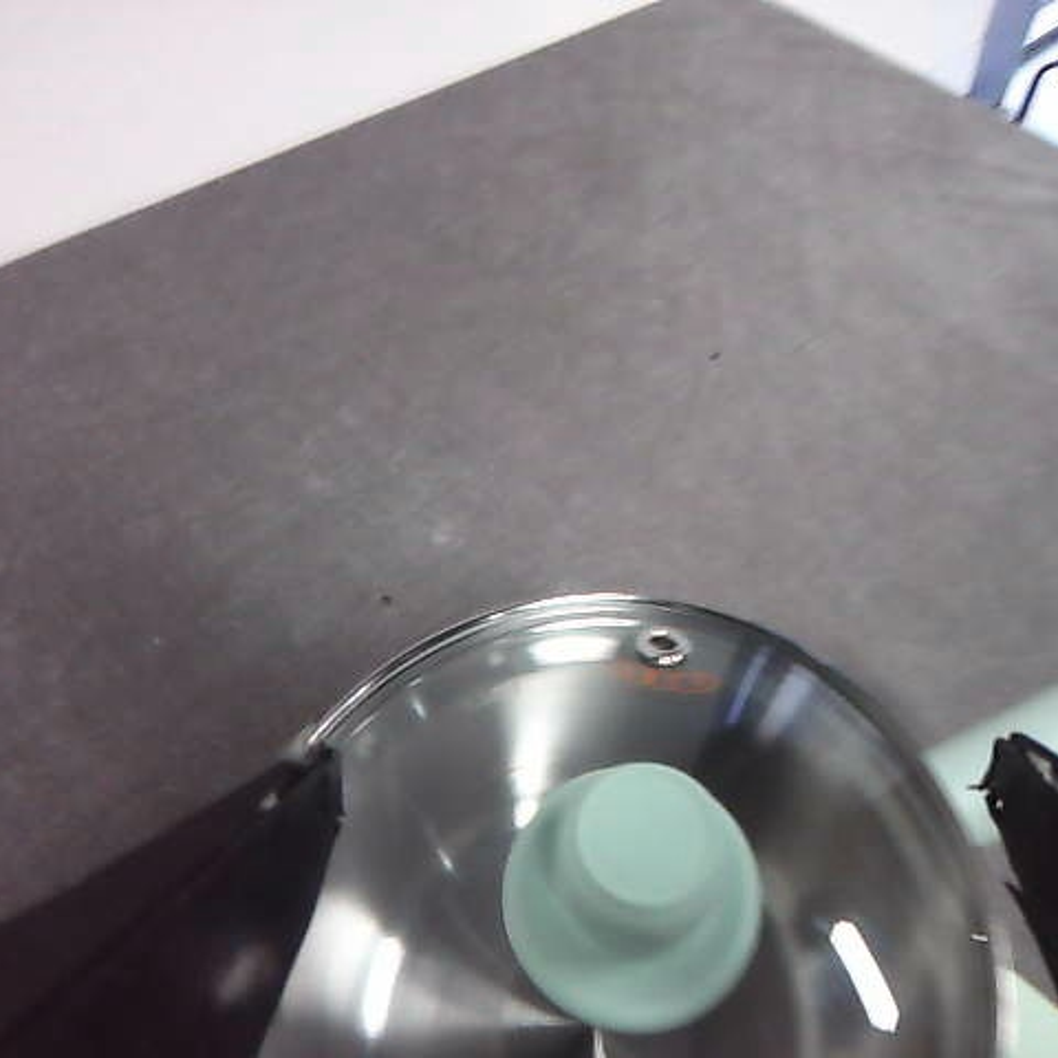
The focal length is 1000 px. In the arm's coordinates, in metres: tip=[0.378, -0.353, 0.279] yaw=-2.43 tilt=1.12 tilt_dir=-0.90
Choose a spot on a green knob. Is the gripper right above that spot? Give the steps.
Green knob: at (629, 893)
Going straight down, the gripper lands at: (642, 998)
Error right in the picture ≈ -0.004 m
Error up in the picture ≈ 0.010 m
Picture right, in the arm's axes = (cos(yaw), sin(yaw)) = (cos(-2.43), sin(-2.43)) = (-0.757, -0.653)
Picture up, in the arm's axes = (-sin(yaw), cos(yaw)) = (0.653, -0.757)
Move = error right × picture right + error up × picture up = -0.004 × (-0.757, -0.653) + 0.010 × (0.653, -0.757) = (0.010, -0.005) m
New position = tip + move = (0.378, -0.353) + (0.010, -0.005) = (0.388, -0.358) m
Length of the move = √(0.010² + (-0.005)²) = 0.011 m
Lined up (within 0.02 m)? 0.011 < 0.02, so yes
